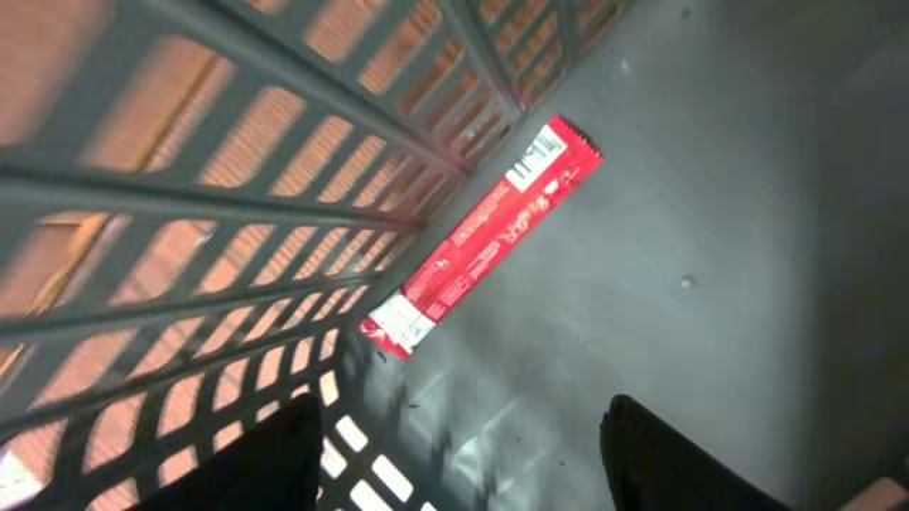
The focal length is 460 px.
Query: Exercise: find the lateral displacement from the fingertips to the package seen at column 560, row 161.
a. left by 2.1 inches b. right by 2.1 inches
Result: b
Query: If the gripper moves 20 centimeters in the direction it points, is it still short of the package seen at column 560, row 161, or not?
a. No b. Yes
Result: a
